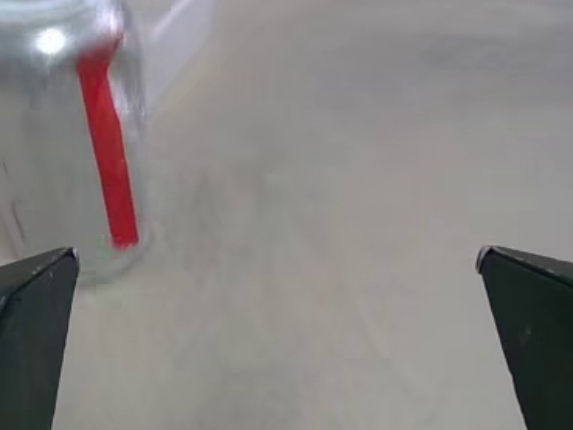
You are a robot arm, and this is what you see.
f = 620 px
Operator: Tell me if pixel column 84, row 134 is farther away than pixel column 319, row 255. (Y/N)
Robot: N
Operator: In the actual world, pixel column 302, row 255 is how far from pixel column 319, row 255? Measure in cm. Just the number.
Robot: 0.6
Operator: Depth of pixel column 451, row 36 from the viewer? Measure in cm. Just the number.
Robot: 32.2
